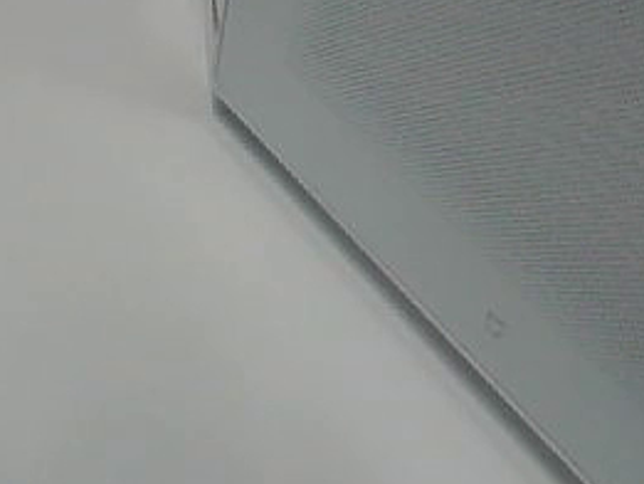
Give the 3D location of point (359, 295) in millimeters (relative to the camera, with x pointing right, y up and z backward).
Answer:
(13, -19, -439)

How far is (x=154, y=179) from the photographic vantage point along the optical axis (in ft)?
1.53

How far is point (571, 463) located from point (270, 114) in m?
0.17

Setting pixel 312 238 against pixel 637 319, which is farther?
pixel 312 238

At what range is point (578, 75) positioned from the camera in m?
0.34

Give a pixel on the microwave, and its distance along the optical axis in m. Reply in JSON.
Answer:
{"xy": [590, 100], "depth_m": 0.339}

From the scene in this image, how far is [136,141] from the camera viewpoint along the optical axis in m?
0.48

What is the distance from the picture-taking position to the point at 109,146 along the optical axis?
0.48 metres

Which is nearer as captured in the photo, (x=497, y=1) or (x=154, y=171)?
(x=497, y=1)

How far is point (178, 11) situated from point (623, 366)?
0.910 feet

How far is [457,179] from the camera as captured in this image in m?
0.40

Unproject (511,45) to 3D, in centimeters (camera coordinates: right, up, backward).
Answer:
(5.2, 5.5, -35.7)

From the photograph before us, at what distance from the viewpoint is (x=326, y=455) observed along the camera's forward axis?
0.39m

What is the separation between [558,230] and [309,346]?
0.10m

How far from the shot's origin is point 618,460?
1.240 ft

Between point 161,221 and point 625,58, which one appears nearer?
point 625,58

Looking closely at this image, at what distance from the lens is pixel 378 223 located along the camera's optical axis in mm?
445

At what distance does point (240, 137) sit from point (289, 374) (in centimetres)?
12.5
